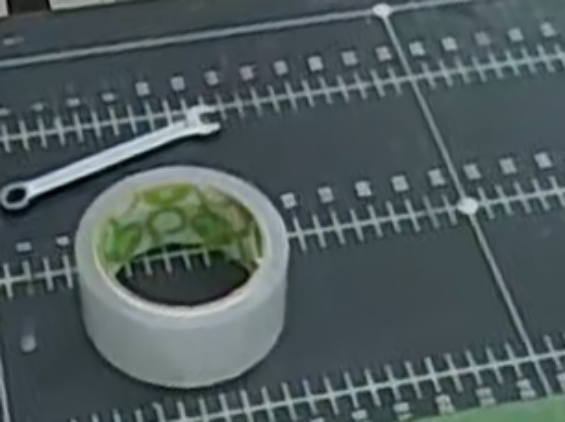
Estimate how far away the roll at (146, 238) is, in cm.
64.6
